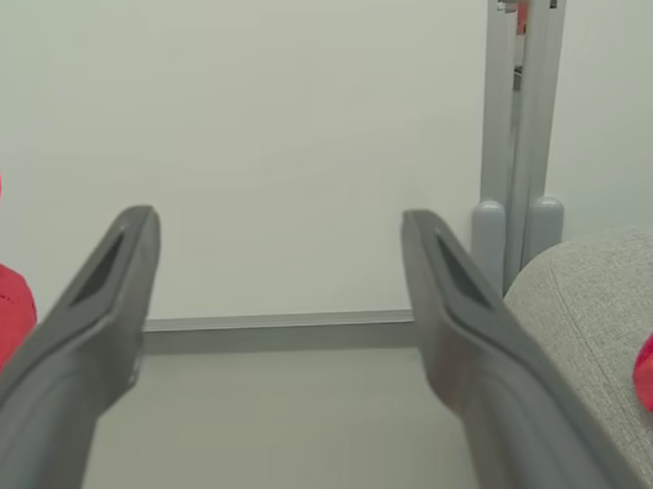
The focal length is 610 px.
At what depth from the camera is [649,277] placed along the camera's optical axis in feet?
1.366

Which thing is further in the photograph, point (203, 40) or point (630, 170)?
point (630, 170)

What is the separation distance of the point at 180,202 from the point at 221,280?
0.124 m

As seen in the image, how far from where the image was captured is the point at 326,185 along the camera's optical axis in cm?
73.7

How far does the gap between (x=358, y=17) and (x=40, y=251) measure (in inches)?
19.95

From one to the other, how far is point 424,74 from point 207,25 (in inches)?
9.68

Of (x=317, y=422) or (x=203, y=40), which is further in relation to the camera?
(x=317, y=422)

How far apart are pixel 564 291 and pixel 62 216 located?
590 millimetres

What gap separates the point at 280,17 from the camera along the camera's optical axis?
2.077 ft

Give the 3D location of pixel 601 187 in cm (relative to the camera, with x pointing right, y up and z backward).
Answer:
(32.0, 6.8, -74.1)

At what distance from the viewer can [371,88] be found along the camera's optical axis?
678mm

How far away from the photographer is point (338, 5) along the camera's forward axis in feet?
2.064

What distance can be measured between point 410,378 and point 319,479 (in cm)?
19.3

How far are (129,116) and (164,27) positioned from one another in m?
0.116

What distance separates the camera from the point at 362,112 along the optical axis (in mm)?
691

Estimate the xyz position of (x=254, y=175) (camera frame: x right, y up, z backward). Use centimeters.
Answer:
(-8.6, 8.3, -72.8)

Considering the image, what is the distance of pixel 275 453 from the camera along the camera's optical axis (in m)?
0.734

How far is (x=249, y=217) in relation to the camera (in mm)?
758

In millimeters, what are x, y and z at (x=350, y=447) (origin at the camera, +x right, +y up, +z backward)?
(26, -235, -743)

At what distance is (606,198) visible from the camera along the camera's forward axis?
2.454ft

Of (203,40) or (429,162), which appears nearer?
(203,40)
